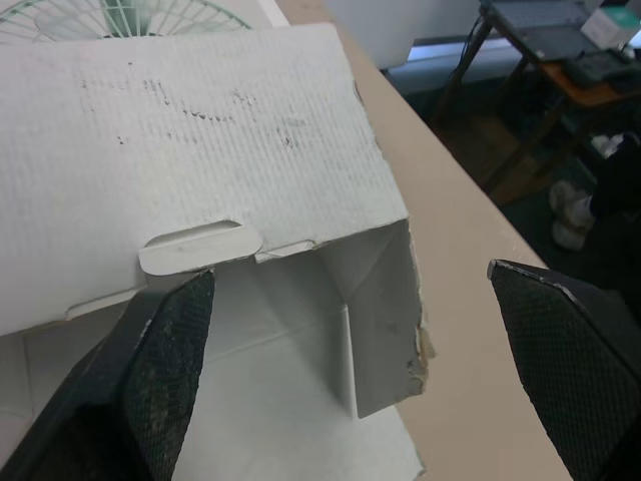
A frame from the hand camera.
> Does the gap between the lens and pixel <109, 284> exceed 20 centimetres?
nope
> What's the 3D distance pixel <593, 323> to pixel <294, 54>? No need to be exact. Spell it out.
thirteen centimetres
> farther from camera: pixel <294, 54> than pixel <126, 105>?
yep
